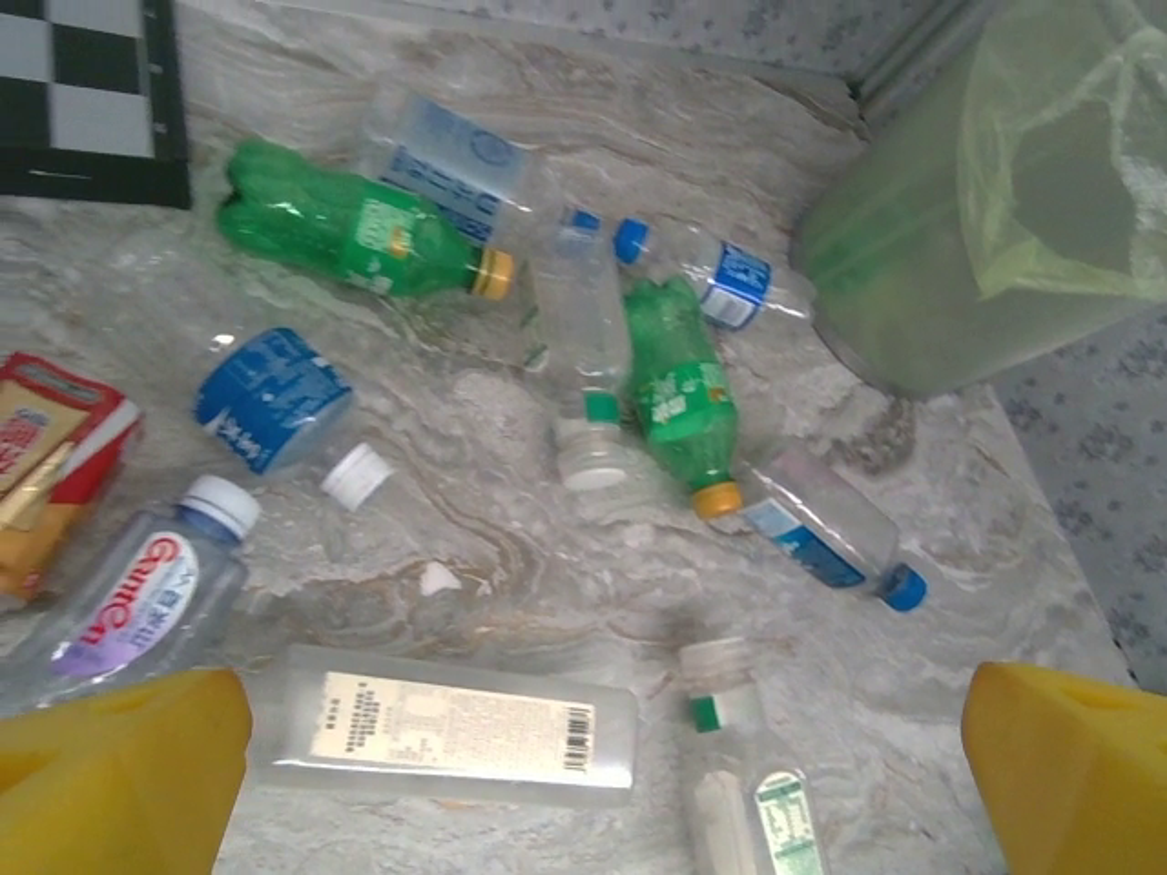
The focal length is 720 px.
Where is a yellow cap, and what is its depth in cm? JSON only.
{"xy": [719, 500], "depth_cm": 44.7}
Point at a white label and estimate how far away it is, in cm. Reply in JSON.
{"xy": [383, 720], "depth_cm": 30.1}
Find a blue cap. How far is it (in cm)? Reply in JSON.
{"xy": [633, 232], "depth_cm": 50.7}
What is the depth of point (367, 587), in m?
0.374
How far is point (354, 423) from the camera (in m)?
0.402
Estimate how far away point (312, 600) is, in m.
0.360
